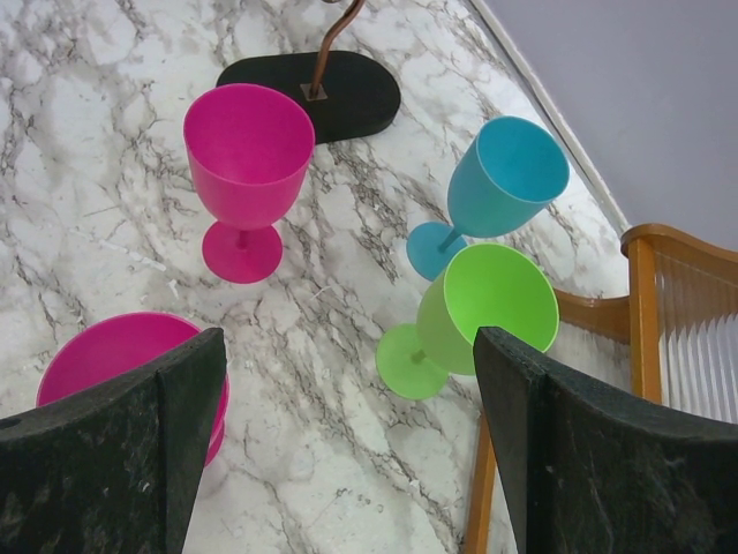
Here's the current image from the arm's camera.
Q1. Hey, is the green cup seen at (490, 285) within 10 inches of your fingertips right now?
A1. Yes.

